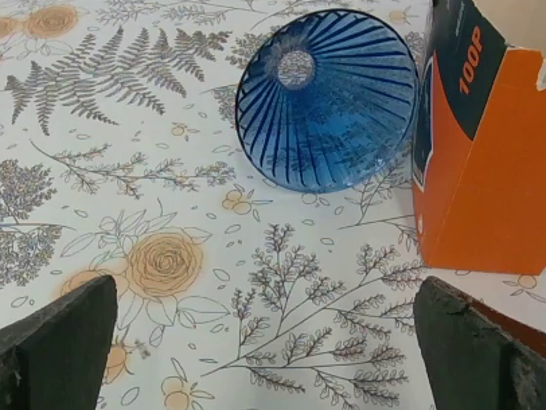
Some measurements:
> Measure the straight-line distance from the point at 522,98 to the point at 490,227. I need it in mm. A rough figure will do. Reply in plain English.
About 73 millimeters, straight-line.
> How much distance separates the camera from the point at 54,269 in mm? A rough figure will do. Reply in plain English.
The depth is 269 millimeters.
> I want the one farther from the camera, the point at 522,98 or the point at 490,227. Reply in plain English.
The point at 490,227 is the more distant one.
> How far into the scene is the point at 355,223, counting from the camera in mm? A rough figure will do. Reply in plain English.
I'd say 278 millimeters.
